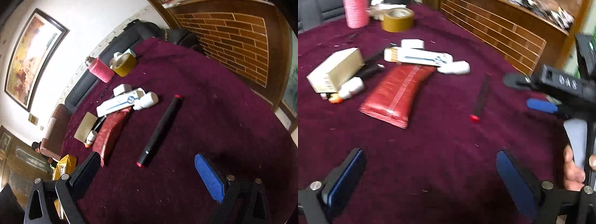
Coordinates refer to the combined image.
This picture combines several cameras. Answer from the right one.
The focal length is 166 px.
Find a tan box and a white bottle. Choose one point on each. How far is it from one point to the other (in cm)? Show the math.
Tan box: at (335, 72), depth: about 25.8 cm
White bottle: at (455, 68), depth: about 34.7 cm
Gap across the image: about 22.4 cm
Depth gap = 34.7 - 25.8 = 8.9 cm
Straight-line distance = sqrt(gap across the image^2 + depth gap^2) = sqrt(22.4^2 + 8.9^2) = 24.1 cm
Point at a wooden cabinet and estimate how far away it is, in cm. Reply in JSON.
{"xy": [499, 21], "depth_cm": 86.6}
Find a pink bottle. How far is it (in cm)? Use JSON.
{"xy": [356, 7], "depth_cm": 44.1}
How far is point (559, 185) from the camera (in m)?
0.20
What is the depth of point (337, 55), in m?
0.29
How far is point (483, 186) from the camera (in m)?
0.20
